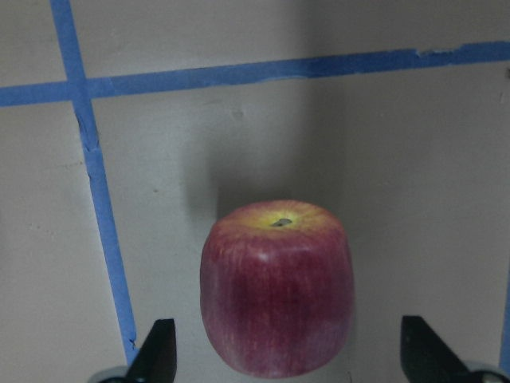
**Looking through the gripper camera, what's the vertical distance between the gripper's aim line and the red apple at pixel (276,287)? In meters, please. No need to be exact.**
Target offset 0.02 m up.

